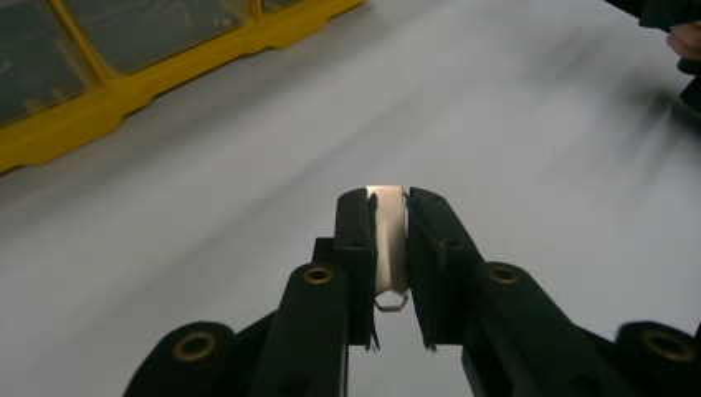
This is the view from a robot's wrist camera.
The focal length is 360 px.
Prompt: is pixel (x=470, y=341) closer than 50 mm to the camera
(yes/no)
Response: no

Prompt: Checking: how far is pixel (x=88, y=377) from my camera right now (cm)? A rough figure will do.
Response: 17 cm

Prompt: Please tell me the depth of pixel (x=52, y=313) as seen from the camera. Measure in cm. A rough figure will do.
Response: 19 cm

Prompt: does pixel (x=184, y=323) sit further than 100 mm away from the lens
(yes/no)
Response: yes

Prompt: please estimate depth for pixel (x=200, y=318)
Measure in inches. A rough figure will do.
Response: 8 in

